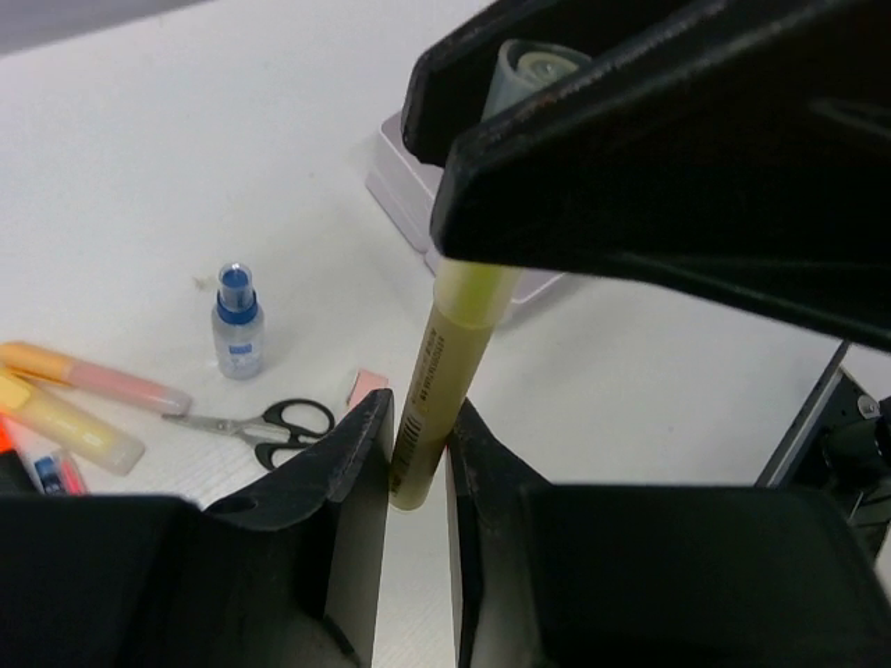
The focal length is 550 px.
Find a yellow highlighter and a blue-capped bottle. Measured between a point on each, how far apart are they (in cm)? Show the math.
Yellow highlighter: pixel (25, 404), depth: about 33.8 cm
Blue-capped bottle: pixel (237, 316), depth: about 31.4 cm
Gap across the image: about 15.3 cm
Depth gap = 33.8 - 31.4 = 2.4 cm
Total distance = sqrt(gap across the image^2 + depth gap^2) = sqrt(15.3^2 + 2.4^2) = 15.5 cm
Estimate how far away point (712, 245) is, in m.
0.06
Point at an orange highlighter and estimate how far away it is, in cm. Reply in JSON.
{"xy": [22, 358], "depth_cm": 34.3}
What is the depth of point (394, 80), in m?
0.57
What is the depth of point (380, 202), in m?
0.49
